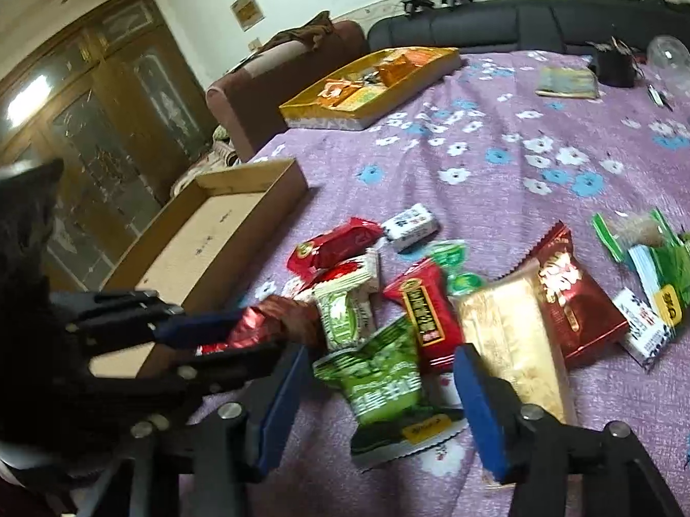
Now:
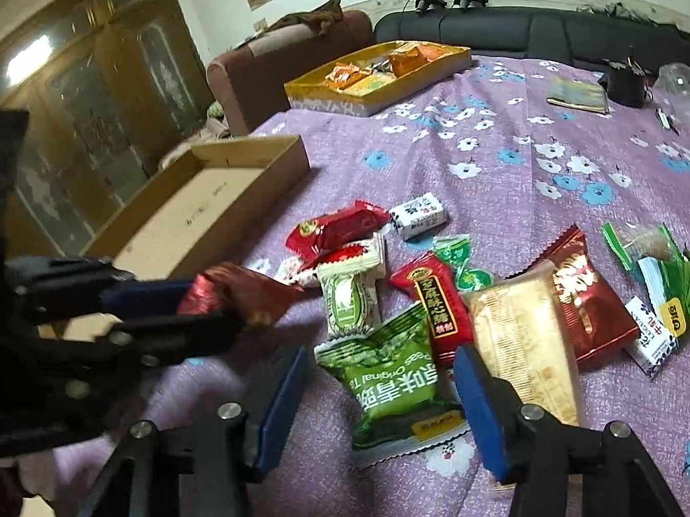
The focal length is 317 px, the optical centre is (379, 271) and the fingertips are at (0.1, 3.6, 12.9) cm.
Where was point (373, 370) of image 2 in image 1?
[364, 380]
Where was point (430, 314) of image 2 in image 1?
[417, 323]
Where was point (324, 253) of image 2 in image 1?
[322, 272]
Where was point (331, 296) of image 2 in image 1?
[328, 314]
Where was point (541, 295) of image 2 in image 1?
[526, 296]
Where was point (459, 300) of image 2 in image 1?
[446, 307]
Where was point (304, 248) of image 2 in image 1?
[302, 269]
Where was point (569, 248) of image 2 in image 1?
[553, 247]
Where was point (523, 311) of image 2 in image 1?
[508, 312]
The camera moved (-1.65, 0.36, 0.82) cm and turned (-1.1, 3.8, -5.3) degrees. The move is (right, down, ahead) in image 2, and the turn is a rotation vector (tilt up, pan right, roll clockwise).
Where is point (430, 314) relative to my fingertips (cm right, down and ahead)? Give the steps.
Same point in image 1: (417, 323)
Lens distortion: small
With the camera's turn undone = (417, 323) rotated by (1.1, -3.8, 5.3) degrees = (391, 319)
Disparity in x = 391 - 430 = -39 px
Pixels from centre = 391 - 379 = 12 px
Depth = (focal length * move right - pixels from centre * move ahead) / disparity = (317 * (-1.65) - 12 * 0.82) / (-39) = (-523.05 - 9.84) / (-39) = -532.89 / (-39) = 13.7 cm
Right of the camera = (x - centre x) * depth / focal length = (430 - 379) * 13.7 / 317 = 2.2 cm
Down from the camera = (y - centre y) * depth / focal length = (314 - 271) * 13.7 / 317 = 1.9 cm
From the fingertips = (right, down, depth) - fingertips = (2.2, 1.9, 13.7) - (0.1, 3.6, 12.9) = (2.1, -1.7, 0.8) cm
If I closed now, would that point be between the fingertips? maybe
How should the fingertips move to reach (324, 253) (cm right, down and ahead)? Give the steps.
Same point in image 1: (322, 272)
Lens distortion: small
With the camera's turn undone = (322, 272) rotated by (1.1, -3.8, 5.3) degrees = (300, 260)
Disparity in x = 300 - 324 = -24 px
Pixels from centre = 300 - 379 = -79 px
Depth = (focal length * move right - pixels from centre * move ahead) / disparity = (317 * (-1.65) - (-79) * 0.82) / (-24) = (-523.05 - (-64.78)) / (-24) = -458.27 / (-24) = 19.1 cm
Right of the camera = (x - centre x) * depth / focal length = (324 - 379) * 19.1 / 317 = -3.3 cm
Down from the camera = (y - centre y) * depth / focal length = (253 - 271) * 19.1 / 317 = -1.1 cm
From the fingertips = (right, down, depth) - fingertips = (-3.3, -1.1, 19.1) - (0.1, 3.6, 12.9) = (-3.4, -4.7, 6.2) cm
If I closed now, would that point be between the fingertips? no
